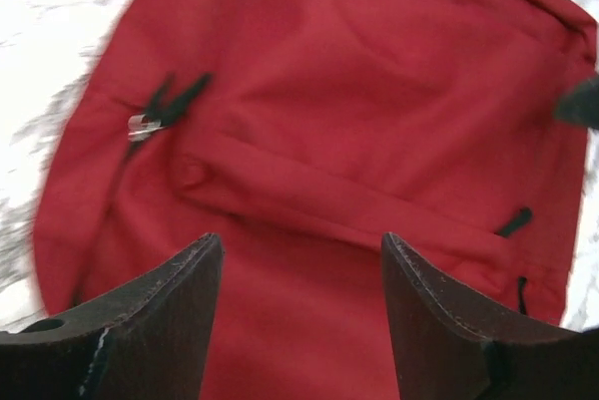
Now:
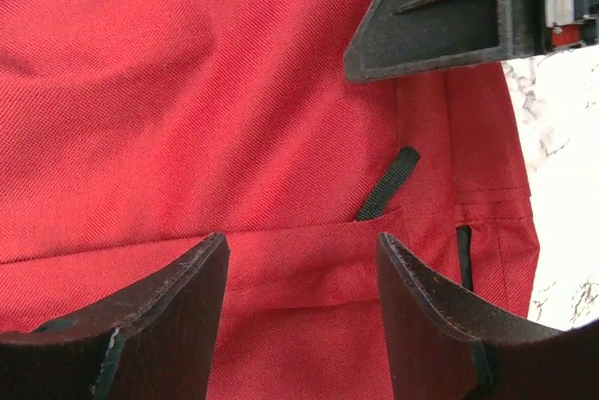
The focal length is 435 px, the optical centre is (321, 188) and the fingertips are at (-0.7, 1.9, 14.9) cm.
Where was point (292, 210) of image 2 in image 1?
[459, 210]
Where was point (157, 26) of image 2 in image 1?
[432, 62]
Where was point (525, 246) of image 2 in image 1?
[558, 303]
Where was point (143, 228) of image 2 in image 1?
[364, 175]
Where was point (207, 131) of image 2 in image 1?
[426, 137]
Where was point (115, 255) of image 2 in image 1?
[338, 181]
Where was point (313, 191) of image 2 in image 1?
[468, 205]
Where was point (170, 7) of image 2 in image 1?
[443, 56]
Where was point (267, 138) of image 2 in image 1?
[455, 160]
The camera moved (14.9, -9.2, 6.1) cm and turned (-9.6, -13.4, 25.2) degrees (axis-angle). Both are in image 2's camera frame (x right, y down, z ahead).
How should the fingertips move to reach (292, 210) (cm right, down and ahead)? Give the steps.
Match in image 1: (459, 210)
Lens distortion: small
With the camera's turn undone = (459, 210) rotated by (9.6, 13.4, -25.2) degrees = (562, 44)
Shift in x = 562 − 292 = 270 px
Pixels from centre = 562 − 321 = 241 px
Depth = (focal length × move right − pixels from centre × move ahead) ÷ shift = (435 × 14.9 − 241 × 6.1) ÷ 270 = (6481.5 − 1470.1) ÷ 270 = 5011.4 ÷ 270 = 18.6 cm
Right of the camera = (x − centre x) × depth ÷ focal length = (292 − 321) × 18.6 ÷ 435 = -1.2 cm
Down from the camera = (y − centre y) × depth ÷ focal length = (210 − 188) × 18.6 ÷ 435 = 0.9 cm
Offset = (right, down, depth) − fingertips = (-1.2, 0.9, 18.6) − (-0.7, 1.9, 14.9) = (-0.5, -1.0, 3.7) cm
Between the fingers? no
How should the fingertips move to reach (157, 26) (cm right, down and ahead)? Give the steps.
Match in image 1: (432, 62)
Lens distortion: small
With the camera's turn undone = (432, 62) rotated by (9.6, 13.4, -25.2) degrees = (465, -100)
Shift in x = 465 − 157 = 308 px
Pixels from centre = 465 − 321 = 144 px
Depth = (focal length × move right − pixels from centre × move ahead) ÷ shift = (435 × 14.9 − 144 × 6.1) ÷ 308 = (6481.5 − 878.4) ÷ 308 = 5603.1 ÷ 308 = 18.2 cm
Right of the camera = (x − centre x) × depth ÷ focal length = (157 − 321) × 18.2 ÷ 435 = -6.9 cm
Down from the camera = (y − centre y) × depth ÷ focal length = (26 − 188) × 18.2 ÷ 435 = -6.8 cm
Offset = (right, down, depth) − fingertips = (-6.9, -6.8, 18.2) − (-0.7, 1.9, 14.9) = (-6.2, -8.7, 3.3) cm
Between the fingers? no
